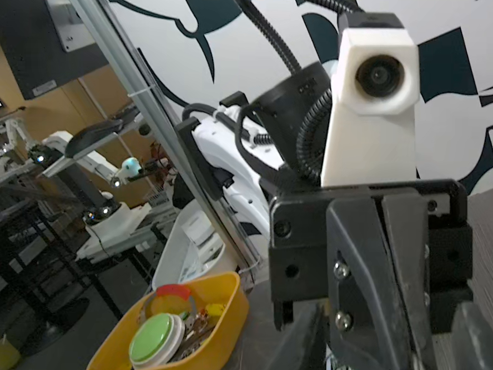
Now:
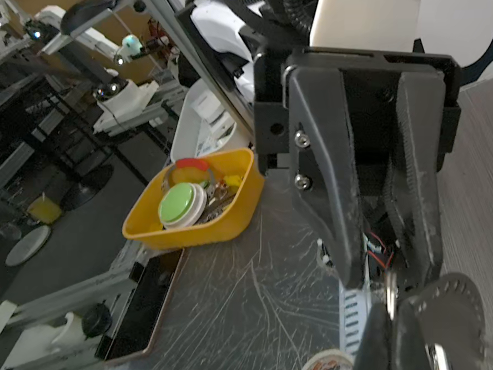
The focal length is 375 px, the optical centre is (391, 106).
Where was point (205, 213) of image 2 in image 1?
[180, 349]
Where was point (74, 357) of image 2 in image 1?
out of view
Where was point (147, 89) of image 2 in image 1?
[139, 211]
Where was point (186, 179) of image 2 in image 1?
[165, 309]
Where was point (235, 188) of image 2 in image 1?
[216, 318]
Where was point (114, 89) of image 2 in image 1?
[106, 212]
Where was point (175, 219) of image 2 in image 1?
[146, 357]
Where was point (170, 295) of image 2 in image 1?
out of view
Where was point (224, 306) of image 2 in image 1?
out of view
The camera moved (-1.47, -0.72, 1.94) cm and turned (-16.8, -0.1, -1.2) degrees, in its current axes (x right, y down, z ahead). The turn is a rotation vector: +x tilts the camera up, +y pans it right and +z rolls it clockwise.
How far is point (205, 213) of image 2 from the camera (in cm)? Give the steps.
In image 1: (180, 349)
Lens distortion: small, but non-square pixels can throw off triangulation
Estimated depth ≈ 69.1 cm
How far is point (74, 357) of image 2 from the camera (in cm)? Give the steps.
In image 1: out of view, so can't triangulate
Estimated depth ≈ 56.3 cm
